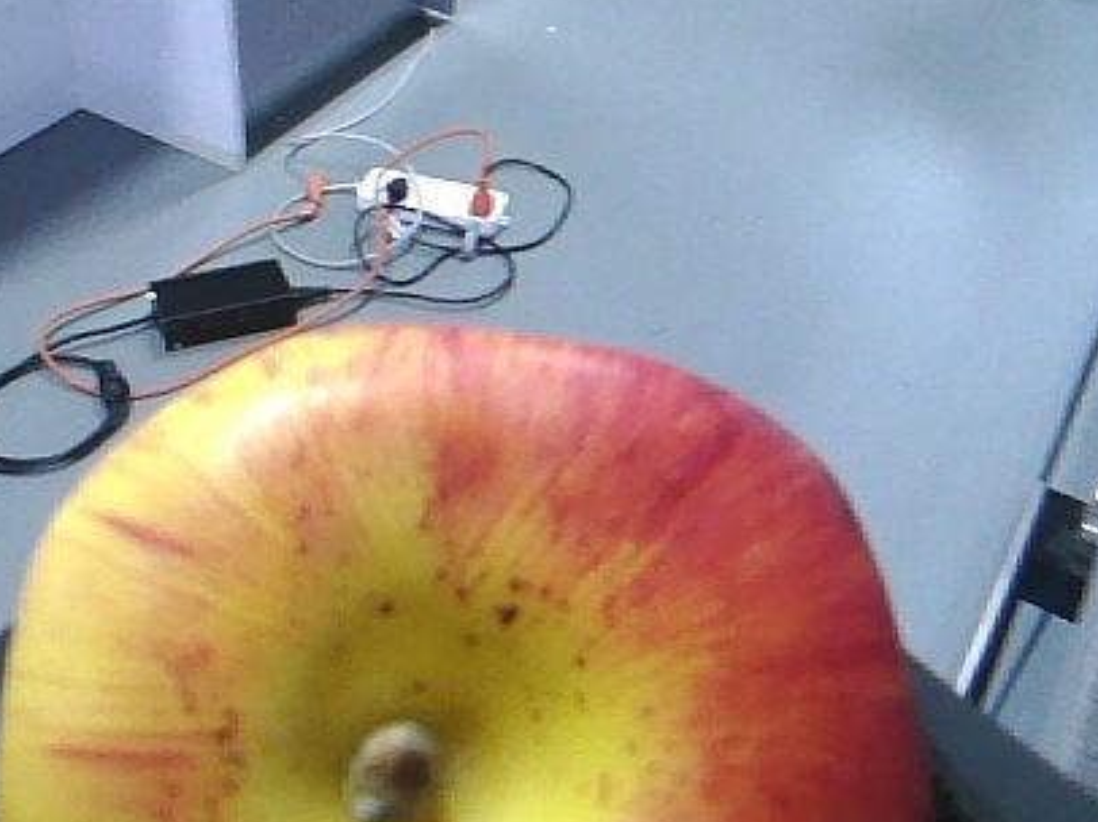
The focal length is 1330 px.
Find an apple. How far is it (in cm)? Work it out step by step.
Pixel: (463, 715)
Edge pixels: (4, 693), (910, 693)
Span in the image = 910 - 4 = 906 px
Physical span ~ 6.0 cm
Distance from the camera = focal length * physical span / span in the image = 1330 * 6.0 / 906 = 8.8 cm
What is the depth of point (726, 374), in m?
1.767
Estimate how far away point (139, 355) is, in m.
1.710
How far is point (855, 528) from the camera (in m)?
0.097
